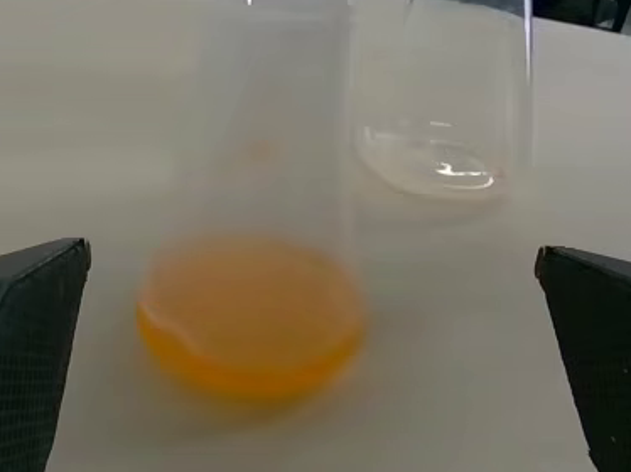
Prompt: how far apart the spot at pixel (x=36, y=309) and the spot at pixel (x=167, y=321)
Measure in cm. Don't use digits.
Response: Fifteen centimetres.

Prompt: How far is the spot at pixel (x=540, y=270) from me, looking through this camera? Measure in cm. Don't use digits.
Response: Eleven centimetres.

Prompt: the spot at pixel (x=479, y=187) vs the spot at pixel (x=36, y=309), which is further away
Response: The spot at pixel (x=479, y=187).

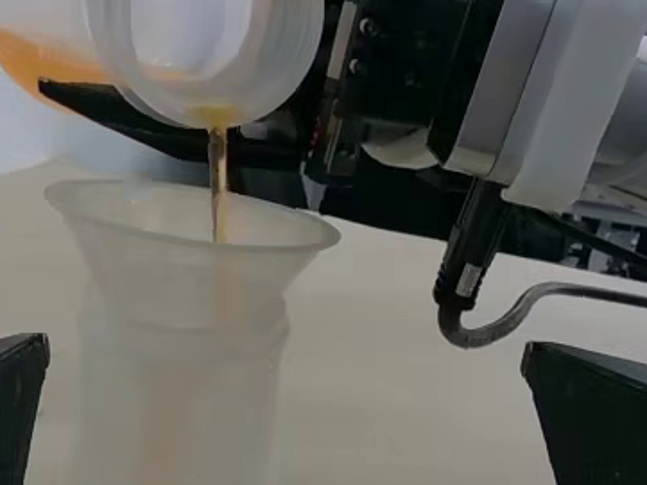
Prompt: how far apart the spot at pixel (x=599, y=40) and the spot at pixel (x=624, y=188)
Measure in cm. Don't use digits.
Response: Eight centimetres.

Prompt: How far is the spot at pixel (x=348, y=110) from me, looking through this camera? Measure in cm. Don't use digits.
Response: Nineteen centimetres.

